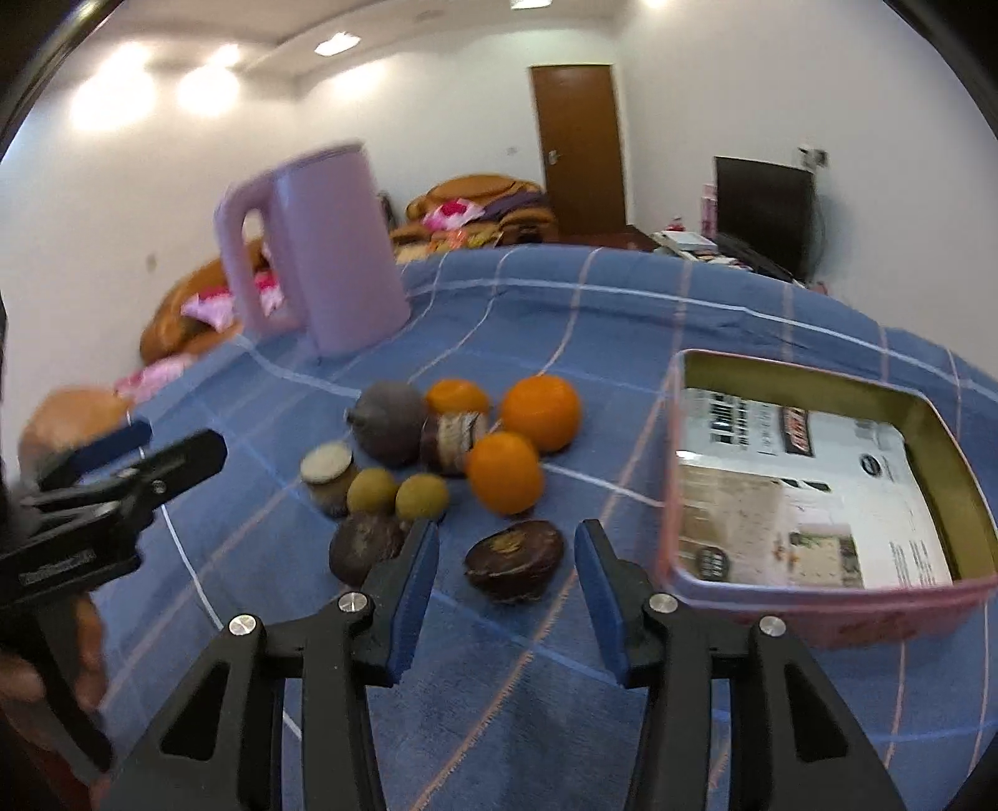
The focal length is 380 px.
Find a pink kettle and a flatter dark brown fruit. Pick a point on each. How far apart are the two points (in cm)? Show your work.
Pink kettle: at (317, 204), depth ≈ 27.8 cm
Flatter dark brown fruit: at (511, 564), depth ≈ 13.9 cm
Offset in the image plane ≈ 31.2 cm
Depth offset = 27.8 - 13.9 = 13.9 cm
Distance = √(offset in the image plane² + depth offset²) = √(31.2² + 13.9²) = 34.2 cm
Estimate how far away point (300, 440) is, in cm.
25.8
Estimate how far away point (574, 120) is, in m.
3.06
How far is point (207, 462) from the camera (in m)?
0.12
